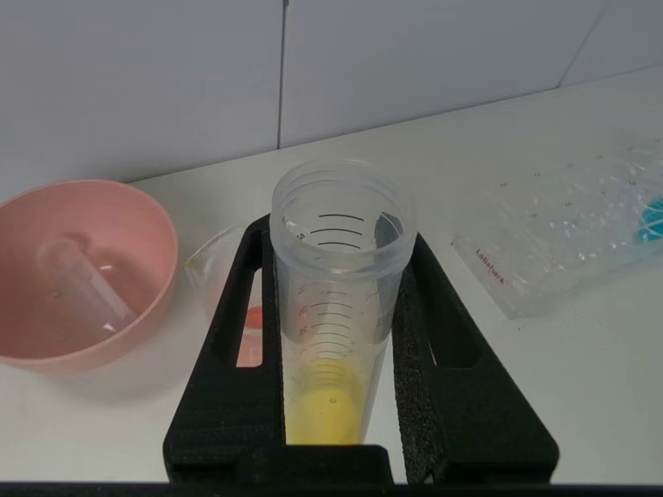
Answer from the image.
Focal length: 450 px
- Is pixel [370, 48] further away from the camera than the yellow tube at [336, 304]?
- Yes
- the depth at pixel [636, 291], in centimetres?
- 42.7 centimetres.
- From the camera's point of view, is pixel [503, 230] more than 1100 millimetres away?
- No
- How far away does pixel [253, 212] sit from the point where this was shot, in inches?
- It's roughly 16.6 inches from the lens.
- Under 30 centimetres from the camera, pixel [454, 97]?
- No
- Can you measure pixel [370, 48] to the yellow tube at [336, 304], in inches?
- It's about 15.7 inches.
